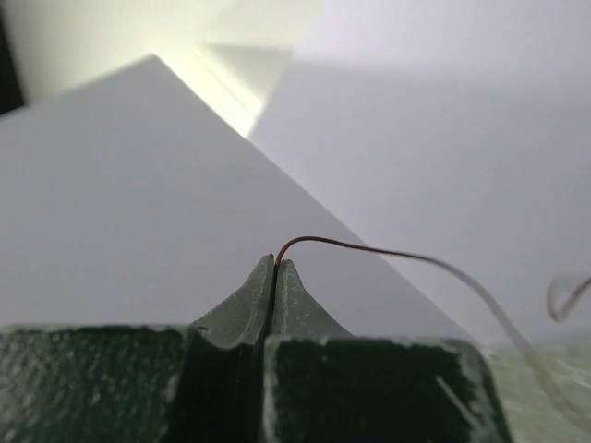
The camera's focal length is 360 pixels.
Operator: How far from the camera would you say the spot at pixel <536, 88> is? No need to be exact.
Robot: About 0.57 meters
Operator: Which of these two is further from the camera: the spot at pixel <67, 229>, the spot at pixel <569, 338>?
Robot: The spot at pixel <569, 338>
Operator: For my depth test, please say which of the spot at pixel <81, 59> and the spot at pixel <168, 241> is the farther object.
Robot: The spot at pixel <81, 59>
